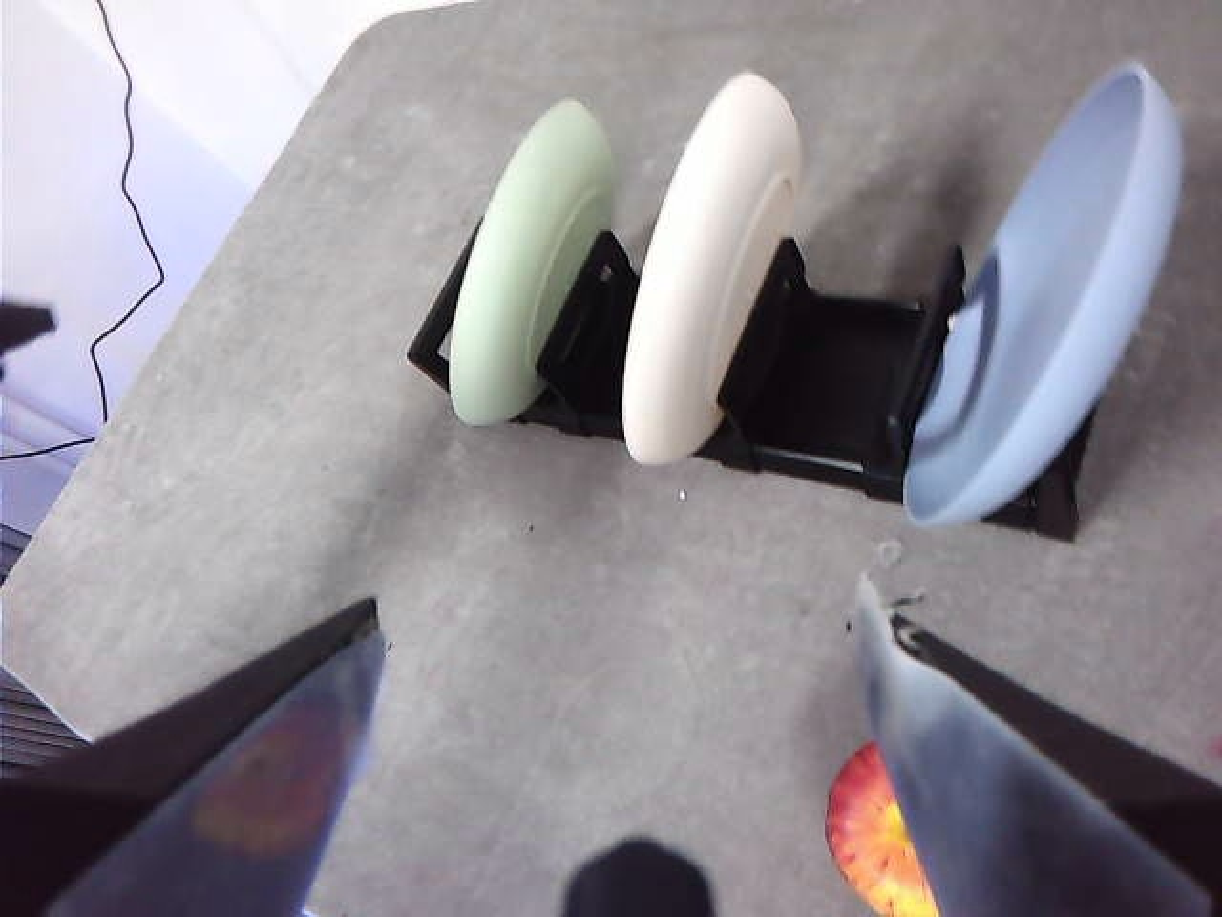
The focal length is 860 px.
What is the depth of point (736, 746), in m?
0.437
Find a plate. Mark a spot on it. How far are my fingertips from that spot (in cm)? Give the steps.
Where the fingertips would meet: pixel (625, 621), depth ≈ 13.4 cm
Plate: pixel (728, 209), depth ≈ 36.1 cm
Forward = object depth - fingertip depth = 36.1 - 13.4 = 22.7 cm
Right of the fingertips ≈ 4.3 cm
Down from the fingertips ≈ -12.9 cm
Straight-line distance = sqrt(forward^2 + right^2 + down^2) = sqrt(22.7^2 + 4.3^2 + (-12.9)^2) = 26.5 cm
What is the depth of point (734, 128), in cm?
36.4
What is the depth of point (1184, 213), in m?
0.459
